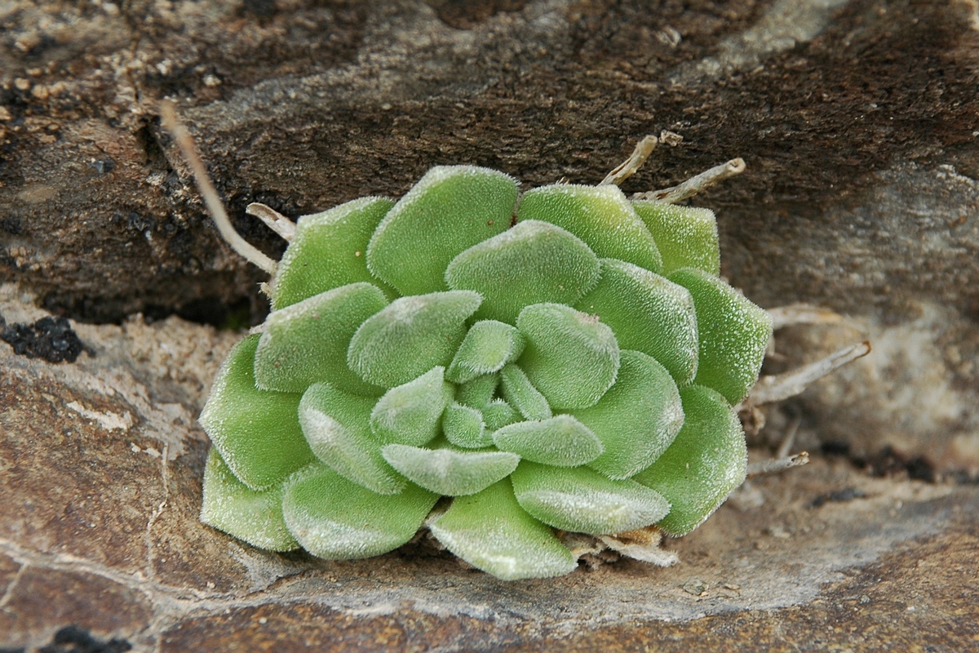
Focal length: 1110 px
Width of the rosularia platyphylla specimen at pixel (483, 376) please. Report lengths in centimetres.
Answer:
6.2
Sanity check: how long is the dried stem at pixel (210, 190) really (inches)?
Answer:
0.8
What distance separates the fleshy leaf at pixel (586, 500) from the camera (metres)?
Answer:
0.115
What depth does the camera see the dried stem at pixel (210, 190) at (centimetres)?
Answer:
11.2
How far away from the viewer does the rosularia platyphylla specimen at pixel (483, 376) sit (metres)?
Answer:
0.122
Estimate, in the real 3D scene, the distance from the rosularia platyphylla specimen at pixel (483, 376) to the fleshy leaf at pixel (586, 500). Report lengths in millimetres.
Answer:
18
